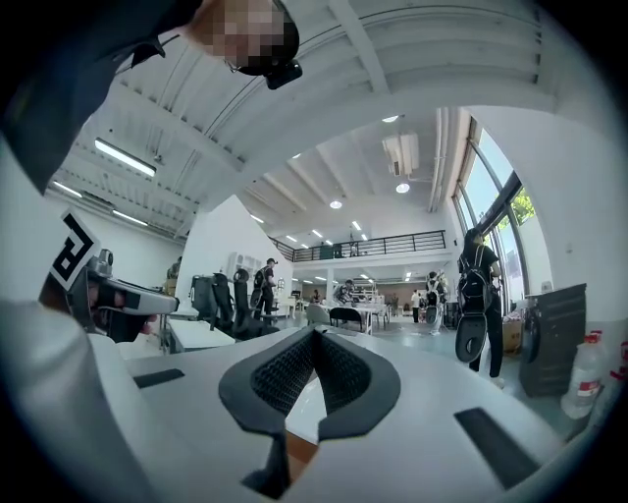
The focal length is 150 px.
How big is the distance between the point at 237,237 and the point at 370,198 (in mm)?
5842

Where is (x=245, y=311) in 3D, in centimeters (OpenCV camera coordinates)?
(-81.2, 69.5, 157.2)

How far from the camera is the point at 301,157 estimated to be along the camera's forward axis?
4.893m

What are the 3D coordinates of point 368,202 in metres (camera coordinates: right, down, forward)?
(2.501, -2.334, 6.551)

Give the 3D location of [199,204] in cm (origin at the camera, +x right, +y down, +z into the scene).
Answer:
(-243.8, -100.6, 258.1)

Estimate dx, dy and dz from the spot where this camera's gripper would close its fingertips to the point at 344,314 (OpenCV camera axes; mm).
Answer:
(387, 748, 1692)

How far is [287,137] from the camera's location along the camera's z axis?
131.7cm

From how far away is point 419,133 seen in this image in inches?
117.18

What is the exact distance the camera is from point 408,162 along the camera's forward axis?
3979 millimetres

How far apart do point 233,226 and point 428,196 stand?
737.0cm

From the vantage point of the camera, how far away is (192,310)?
1632 mm

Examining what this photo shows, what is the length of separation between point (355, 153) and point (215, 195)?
4575mm

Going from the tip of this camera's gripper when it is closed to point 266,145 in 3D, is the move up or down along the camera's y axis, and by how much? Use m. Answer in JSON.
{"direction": "up", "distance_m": 1.313}

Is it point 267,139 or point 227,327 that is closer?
point 267,139

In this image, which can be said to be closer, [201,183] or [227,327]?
[227,327]

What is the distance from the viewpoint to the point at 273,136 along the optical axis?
53.78 inches

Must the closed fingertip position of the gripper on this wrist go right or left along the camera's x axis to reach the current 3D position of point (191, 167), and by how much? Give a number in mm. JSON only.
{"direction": "left", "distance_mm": 1879}

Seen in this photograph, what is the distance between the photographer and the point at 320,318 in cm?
202.0

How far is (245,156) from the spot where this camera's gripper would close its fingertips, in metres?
2.206

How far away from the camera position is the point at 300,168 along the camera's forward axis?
5370 millimetres

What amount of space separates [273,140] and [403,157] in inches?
175.28

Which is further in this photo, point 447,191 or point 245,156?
point 447,191

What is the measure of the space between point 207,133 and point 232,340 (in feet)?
7.232

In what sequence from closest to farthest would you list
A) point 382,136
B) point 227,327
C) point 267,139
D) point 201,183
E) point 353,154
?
point 267,139 → point 227,327 → point 201,183 → point 382,136 → point 353,154

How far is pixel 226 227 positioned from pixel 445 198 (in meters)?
7.289

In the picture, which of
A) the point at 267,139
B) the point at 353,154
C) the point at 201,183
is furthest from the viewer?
the point at 353,154

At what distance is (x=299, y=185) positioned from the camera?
634.0 centimetres
